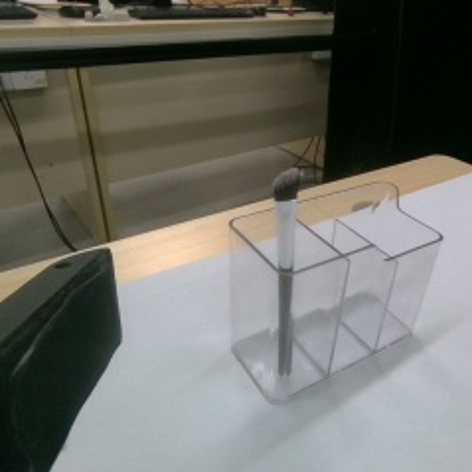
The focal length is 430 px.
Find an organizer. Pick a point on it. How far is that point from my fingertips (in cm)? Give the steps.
Where the fingertips would meet: pixel (310, 261), depth: about 11.2 cm
Organizer: pixel (348, 214), depth: about 29.5 cm
Forward = object depth - fingertip depth = 29.5 - 11.2 = 18.3 cm
Right of the fingertips: about 4.4 cm
Down from the fingertips: about -2.2 cm
Straight-line distance = sqrt(forward^2 + right^2 + down^2) = sqrt(18.3^2 + 4.4^2 + (-2.2)^2) = 18.9 cm
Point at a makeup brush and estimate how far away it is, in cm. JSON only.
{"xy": [287, 182], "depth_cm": 17.4}
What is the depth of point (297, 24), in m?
1.461
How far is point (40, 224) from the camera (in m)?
1.649
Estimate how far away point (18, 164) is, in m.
1.208
